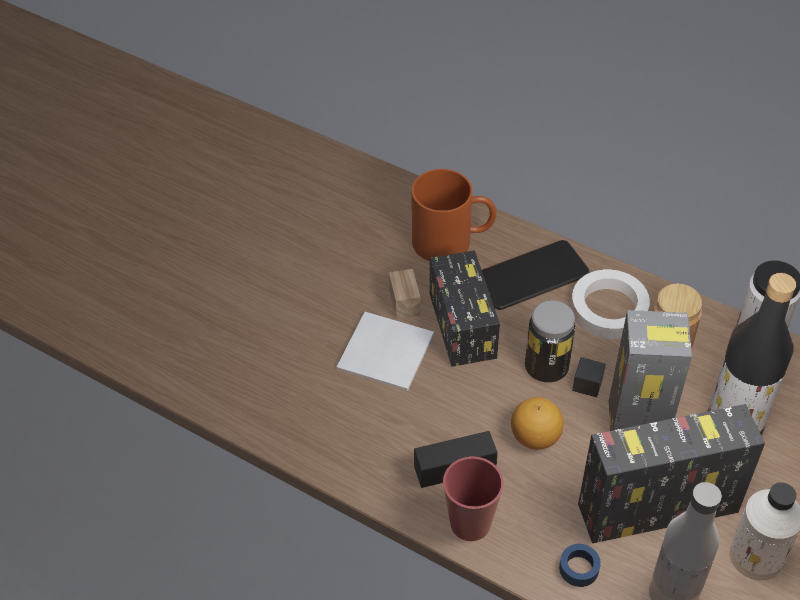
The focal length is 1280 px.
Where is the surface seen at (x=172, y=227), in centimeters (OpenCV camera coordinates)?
(-34.7, -11.0, 194.4)

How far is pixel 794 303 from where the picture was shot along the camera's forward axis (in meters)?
1.673

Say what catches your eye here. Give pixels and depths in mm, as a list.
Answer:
- block [588, 377]: 1714 mm
- mug [449, 224]: 1830 mm

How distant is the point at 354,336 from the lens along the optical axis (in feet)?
5.902

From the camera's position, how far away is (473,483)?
5.227ft

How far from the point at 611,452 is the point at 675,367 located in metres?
0.145

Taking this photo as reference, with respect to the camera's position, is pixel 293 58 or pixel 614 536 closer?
pixel 614 536

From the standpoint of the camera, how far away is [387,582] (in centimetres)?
231.4

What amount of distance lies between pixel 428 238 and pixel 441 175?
9.6 cm

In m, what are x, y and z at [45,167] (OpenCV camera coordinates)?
(-0.564, -0.211, 2.030)

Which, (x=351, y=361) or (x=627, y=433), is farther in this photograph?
(x=351, y=361)

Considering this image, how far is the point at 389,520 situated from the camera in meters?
1.618

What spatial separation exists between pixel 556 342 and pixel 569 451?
14.5 cm

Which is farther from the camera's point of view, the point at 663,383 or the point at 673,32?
the point at 673,32

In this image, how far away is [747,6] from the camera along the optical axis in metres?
3.365

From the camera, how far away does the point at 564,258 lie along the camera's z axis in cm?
188.6

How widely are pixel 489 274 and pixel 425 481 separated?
1.209ft

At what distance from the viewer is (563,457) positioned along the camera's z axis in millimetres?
1675
